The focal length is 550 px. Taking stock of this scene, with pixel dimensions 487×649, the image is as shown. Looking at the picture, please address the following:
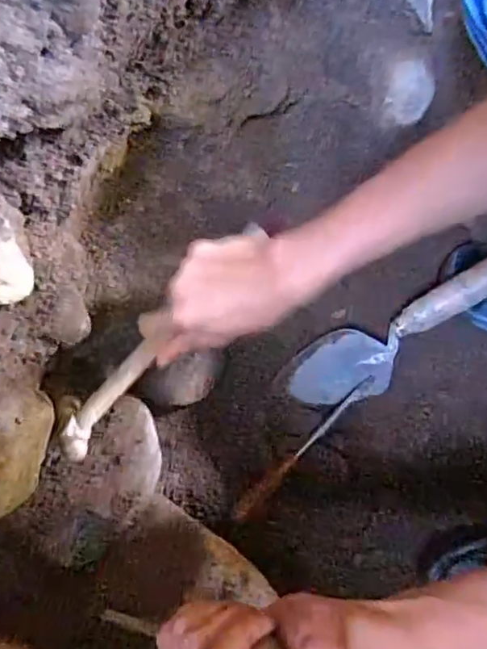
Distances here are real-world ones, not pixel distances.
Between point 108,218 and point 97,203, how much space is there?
20 millimetres

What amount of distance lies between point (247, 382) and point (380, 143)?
0.311 metres

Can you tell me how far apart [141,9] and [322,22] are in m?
0.287

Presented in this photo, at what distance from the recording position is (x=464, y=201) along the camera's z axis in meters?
0.419

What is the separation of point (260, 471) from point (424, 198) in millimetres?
331

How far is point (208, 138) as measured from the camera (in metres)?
0.550

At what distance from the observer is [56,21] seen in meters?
0.322

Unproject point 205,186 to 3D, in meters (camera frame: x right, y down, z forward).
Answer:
(-0.042, -0.151, 0.594)

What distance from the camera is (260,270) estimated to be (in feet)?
1.495

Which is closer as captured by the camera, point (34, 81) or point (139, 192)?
point (34, 81)

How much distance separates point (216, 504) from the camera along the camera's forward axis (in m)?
0.579

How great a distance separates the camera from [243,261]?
45.8cm

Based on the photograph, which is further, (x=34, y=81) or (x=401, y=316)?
(x=401, y=316)

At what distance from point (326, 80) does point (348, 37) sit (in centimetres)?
5.9

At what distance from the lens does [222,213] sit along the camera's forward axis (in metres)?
0.614

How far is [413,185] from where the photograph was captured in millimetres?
424

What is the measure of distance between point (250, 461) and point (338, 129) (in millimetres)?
378

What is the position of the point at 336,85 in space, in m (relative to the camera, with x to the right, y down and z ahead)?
(0.103, -0.265, 0.599)

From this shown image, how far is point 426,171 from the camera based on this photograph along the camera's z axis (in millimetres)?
419

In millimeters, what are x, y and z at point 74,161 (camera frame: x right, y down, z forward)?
(-144, -139, 460)

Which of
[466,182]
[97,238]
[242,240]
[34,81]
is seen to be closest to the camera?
[34,81]

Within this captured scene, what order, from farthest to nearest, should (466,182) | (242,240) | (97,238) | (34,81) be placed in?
(97,238)
(242,240)
(466,182)
(34,81)

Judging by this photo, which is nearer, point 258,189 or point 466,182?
point 466,182
